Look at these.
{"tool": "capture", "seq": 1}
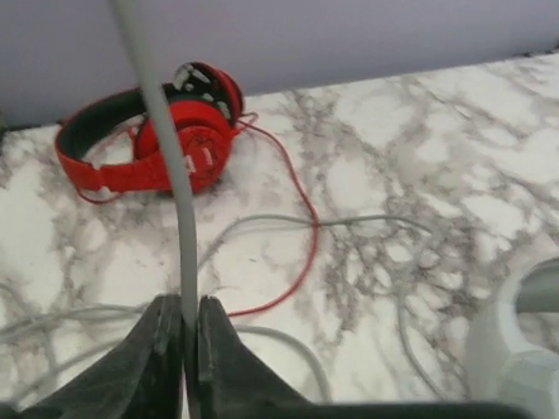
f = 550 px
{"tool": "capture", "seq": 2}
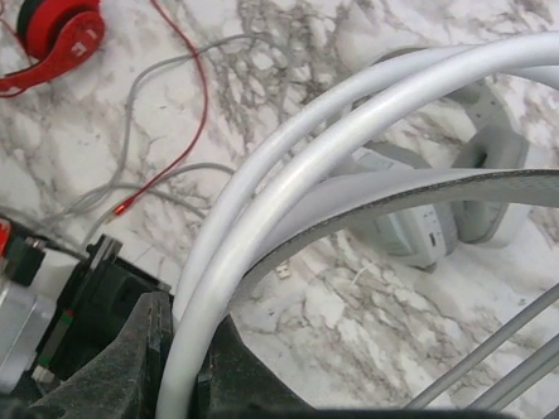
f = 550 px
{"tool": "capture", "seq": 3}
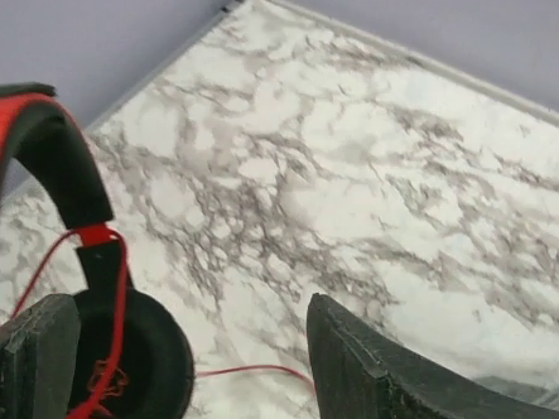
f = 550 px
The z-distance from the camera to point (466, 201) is 25.3 in.
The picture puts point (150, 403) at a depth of 9.8 in.
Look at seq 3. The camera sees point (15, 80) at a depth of 29.2 in.
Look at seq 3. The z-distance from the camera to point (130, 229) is 27.8 in.
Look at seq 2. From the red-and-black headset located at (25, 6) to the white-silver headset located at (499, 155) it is 17.8 in.
